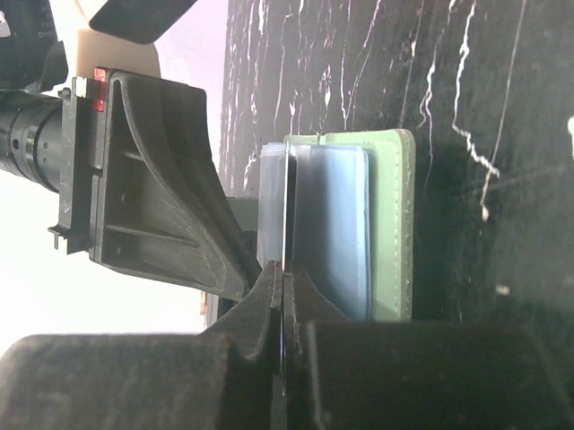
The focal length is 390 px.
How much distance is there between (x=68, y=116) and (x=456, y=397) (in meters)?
0.207

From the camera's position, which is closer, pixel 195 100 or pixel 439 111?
pixel 439 111

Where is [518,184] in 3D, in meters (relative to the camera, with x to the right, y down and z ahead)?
(0.049, -0.006, 0.081)

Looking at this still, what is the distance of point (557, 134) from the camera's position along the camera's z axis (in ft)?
0.239

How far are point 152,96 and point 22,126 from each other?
0.290 ft

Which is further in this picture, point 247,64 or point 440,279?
point 247,64

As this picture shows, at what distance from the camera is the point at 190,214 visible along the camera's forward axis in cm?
19.5

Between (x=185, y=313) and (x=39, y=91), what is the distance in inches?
22.88

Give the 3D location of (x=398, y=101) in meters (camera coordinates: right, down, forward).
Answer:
(0.036, -0.037, 0.126)

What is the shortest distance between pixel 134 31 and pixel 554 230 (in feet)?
0.680

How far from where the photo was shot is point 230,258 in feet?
0.645

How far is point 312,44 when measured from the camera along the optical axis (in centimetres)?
20.8

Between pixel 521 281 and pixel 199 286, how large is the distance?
157 mm

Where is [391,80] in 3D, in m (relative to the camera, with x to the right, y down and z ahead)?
(0.035, -0.046, 0.131)

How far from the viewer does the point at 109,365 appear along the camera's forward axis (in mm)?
38

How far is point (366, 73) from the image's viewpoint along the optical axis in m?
0.148

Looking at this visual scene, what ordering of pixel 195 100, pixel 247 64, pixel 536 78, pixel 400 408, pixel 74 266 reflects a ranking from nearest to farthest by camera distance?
1. pixel 400 408
2. pixel 536 78
3. pixel 195 100
4. pixel 247 64
5. pixel 74 266

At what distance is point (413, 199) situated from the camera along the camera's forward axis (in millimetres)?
108

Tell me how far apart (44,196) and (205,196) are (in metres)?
0.532

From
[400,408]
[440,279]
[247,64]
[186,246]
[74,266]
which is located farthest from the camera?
[74,266]

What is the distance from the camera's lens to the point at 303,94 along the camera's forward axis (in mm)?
221

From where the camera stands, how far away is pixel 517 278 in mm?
80

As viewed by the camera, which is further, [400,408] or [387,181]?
[387,181]
